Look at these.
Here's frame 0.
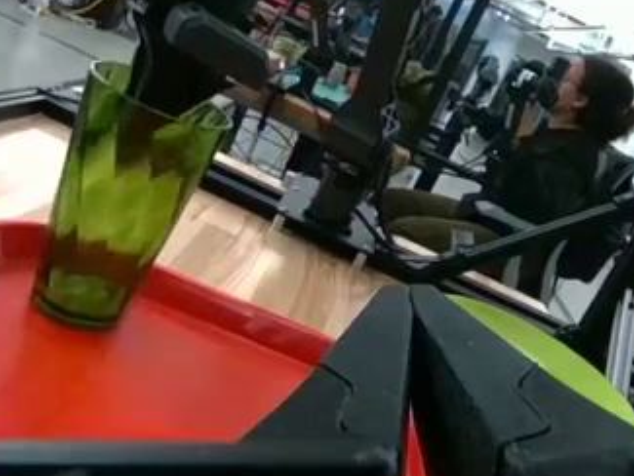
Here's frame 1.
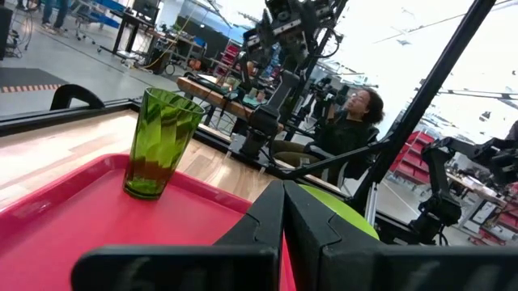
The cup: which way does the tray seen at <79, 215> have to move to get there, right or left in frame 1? right
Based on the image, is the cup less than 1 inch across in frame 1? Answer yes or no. no
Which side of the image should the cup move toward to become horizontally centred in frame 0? right
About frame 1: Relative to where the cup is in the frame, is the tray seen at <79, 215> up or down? down
